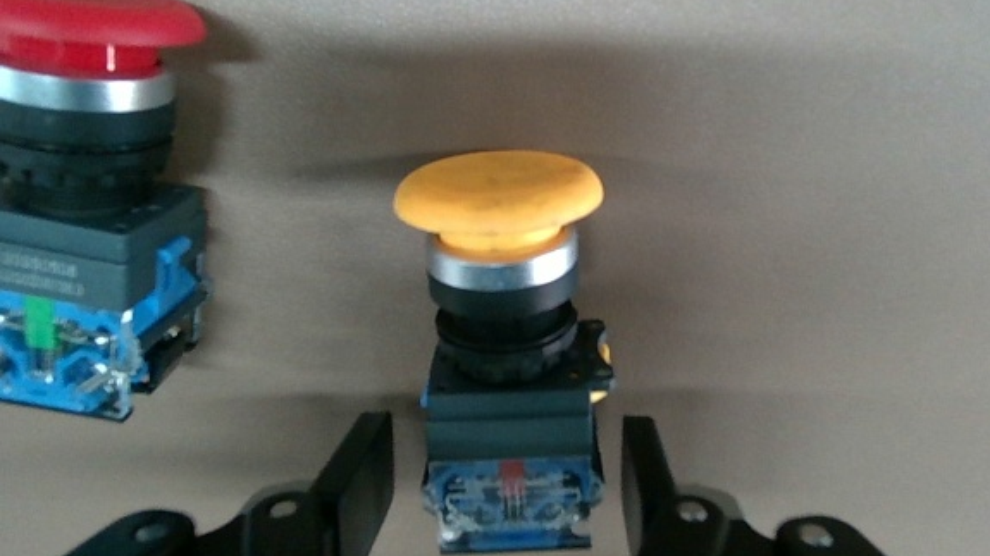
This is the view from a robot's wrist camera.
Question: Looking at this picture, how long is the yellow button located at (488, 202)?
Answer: approximately 37 mm

